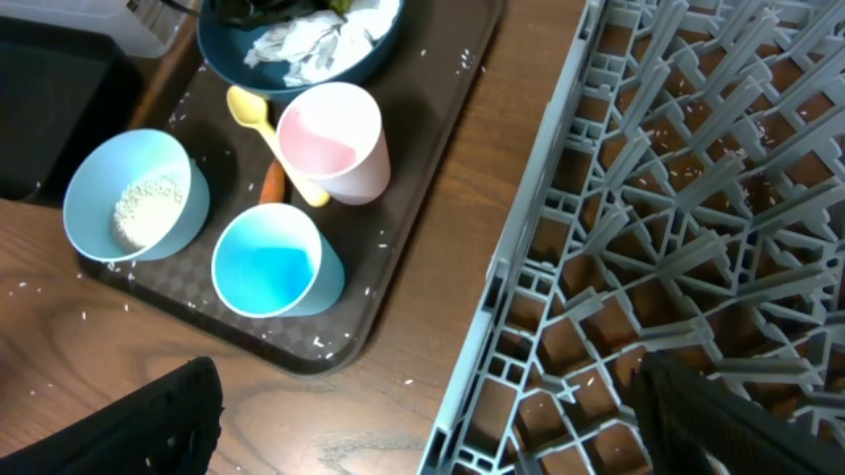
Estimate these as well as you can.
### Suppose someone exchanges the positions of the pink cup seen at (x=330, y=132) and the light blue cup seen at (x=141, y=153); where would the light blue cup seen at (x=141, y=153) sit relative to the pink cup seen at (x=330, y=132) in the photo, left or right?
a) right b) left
a)

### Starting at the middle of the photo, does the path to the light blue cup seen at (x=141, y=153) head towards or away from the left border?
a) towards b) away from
a)

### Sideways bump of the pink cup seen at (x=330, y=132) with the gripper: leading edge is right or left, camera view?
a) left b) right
a)

